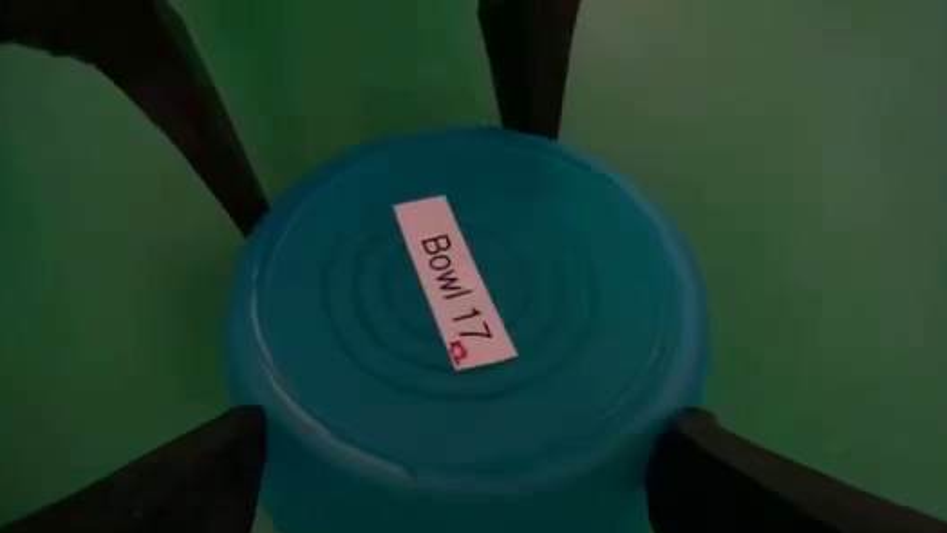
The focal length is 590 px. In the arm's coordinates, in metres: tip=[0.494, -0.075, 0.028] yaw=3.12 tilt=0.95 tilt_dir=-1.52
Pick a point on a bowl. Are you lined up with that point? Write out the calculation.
Bowl: pixel (463, 362)
Going straight down, the gripper lands at: (448, 428)
Error right in the picture ≈ 0.003 m
Error up in the picture ≈ 0.006 m
Picture right, in the arm's axes = (cos(yaw), sin(yaw)) = (cos(3.12), sin(3.12)) = (-1.000, 0.022)
Picture up, in the arm's axes = (-sin(yaw), cos(yaw)) = (-0.022, -1.000)
Move = error right * picture right + error up * picture up = 0.003 * (-1.000, 0.022) + 0.006 * (-0.022, -1.000) = (-0.003, -0.006) m
Goal = tip + move = (0.494, -0.075) + (-0.003, -0.006) = (0.491, -0.081) m
Distance to move = sqrt((-0.003)^2 + (-0.006)^2) = 0.007 m
Lined up (within 0.02 m)? 0.007 < 0.02, so yes
